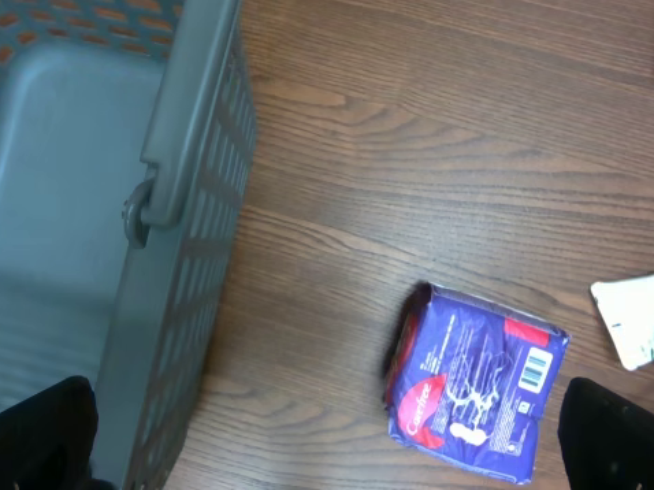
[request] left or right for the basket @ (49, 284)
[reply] Left.
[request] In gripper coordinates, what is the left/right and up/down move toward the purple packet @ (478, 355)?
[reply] 12.4 cm right, then 15.8 cm down.
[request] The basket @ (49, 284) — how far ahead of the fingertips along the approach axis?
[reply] Around 28.3 cm.
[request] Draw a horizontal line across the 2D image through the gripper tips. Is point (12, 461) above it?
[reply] No.
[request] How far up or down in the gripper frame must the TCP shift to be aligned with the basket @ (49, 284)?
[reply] 14.2 cm down.
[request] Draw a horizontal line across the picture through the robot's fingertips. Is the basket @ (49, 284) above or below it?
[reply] Above.
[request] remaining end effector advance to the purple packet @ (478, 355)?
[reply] Around 20.4 cm.
